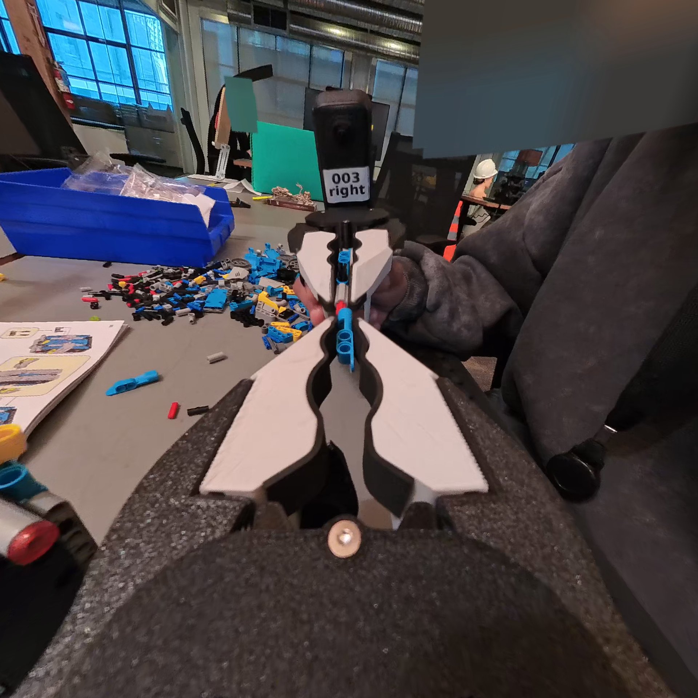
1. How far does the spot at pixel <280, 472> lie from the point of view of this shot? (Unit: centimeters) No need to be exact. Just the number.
7
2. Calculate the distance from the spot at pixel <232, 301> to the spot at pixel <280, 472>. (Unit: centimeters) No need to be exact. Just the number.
37
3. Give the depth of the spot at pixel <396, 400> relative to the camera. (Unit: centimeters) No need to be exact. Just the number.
9
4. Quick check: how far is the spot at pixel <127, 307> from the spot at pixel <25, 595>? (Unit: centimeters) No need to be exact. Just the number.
36
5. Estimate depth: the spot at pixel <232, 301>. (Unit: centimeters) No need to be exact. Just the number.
40
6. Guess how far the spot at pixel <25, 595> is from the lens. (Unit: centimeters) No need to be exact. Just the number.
8
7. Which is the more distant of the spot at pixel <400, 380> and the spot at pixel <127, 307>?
spot at pixel <127, 307>
